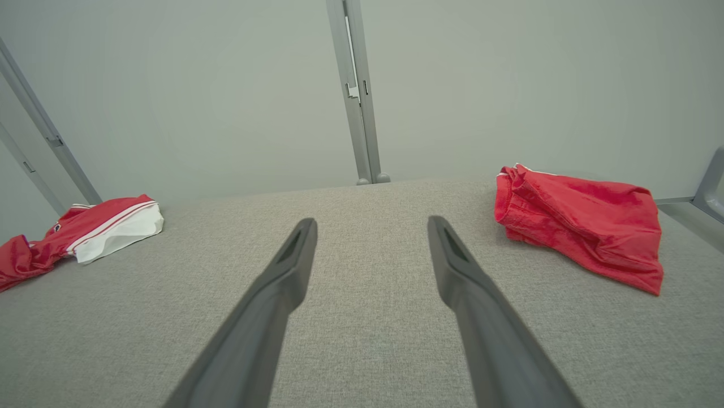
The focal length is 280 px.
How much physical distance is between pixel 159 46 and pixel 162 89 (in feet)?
0.35

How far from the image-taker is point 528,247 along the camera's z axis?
0.956ft

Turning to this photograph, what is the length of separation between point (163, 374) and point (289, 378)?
0.379 ft

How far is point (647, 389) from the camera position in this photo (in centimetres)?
17.3

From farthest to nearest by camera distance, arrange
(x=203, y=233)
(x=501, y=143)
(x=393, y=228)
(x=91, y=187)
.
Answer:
(x=91, y=187)
(x=501, y=143)
(x=203, y=233)
(x=393, y=228)

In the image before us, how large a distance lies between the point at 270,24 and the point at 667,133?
3.316 ft

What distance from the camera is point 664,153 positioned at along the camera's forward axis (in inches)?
26.96

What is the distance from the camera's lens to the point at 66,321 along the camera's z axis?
0.30m

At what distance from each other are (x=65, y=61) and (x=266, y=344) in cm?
111.1

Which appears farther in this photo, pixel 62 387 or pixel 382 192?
pixel 382 192

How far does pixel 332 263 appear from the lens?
311mm

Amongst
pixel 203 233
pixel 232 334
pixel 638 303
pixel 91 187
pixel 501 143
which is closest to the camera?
pixel 232 334

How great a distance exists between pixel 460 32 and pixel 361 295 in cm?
62.1

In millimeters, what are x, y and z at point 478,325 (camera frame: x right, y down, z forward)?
(29, 30, 67)

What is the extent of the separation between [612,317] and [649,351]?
3.1cm

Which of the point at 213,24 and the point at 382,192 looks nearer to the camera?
the point at 382,192

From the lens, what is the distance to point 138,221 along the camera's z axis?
0.47 metres

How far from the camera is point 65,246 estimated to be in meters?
0.41

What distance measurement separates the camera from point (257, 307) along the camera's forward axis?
68 mm

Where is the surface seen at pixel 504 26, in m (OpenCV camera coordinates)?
(0.314, -0.388, 0.593)

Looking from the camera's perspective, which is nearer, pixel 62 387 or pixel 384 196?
pixel 62 387

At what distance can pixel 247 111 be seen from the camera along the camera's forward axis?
2.425 feet

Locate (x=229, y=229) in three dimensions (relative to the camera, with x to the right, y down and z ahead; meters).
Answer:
(-0.195, 0.039, 0.410)
